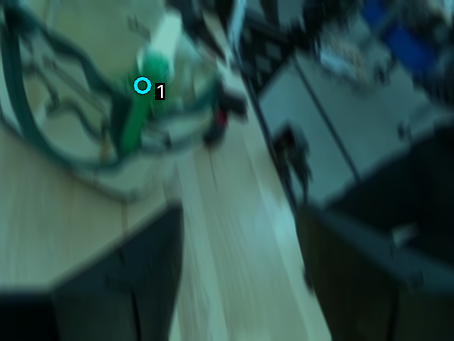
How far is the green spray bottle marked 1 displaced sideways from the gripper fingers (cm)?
4.7 cm to the left.
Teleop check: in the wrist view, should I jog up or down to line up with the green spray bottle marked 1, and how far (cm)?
2.5 cm up.
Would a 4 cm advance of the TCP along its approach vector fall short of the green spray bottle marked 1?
Yes.
